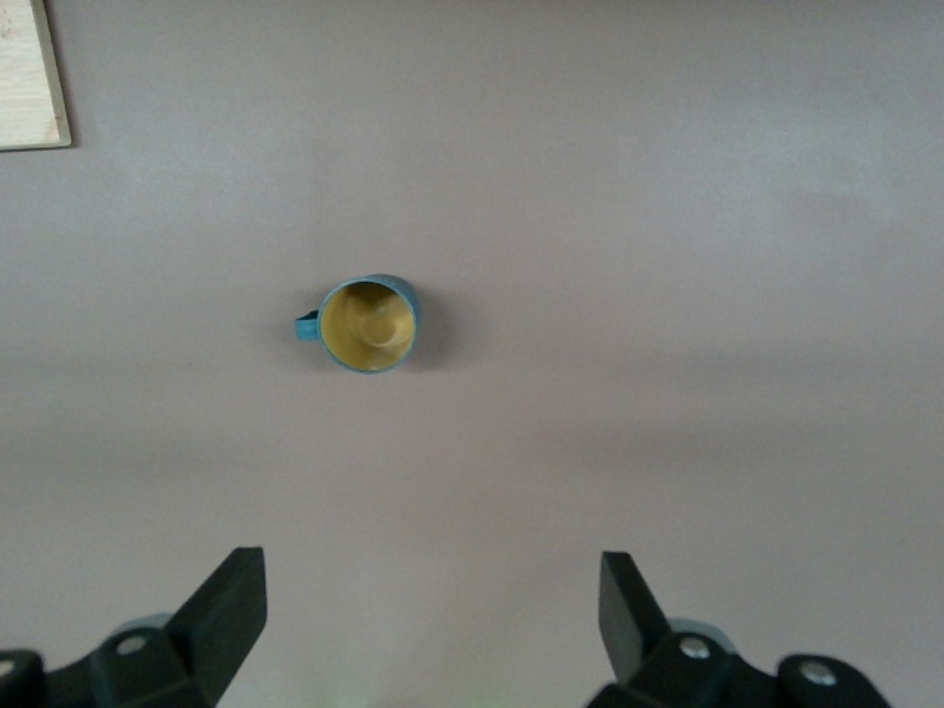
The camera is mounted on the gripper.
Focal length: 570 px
Prompt: Where does the handle seen at x=306, y=325 sit relative to the end effector, in its frame, along all three axes?
Response: 13.1 cm left / 4.8 cm up / 33.4 cm forward

Prompt: whats the distance to the cup seen at x=365, y=323 from the gripper fingers
Response: Approx. 42.8 cm

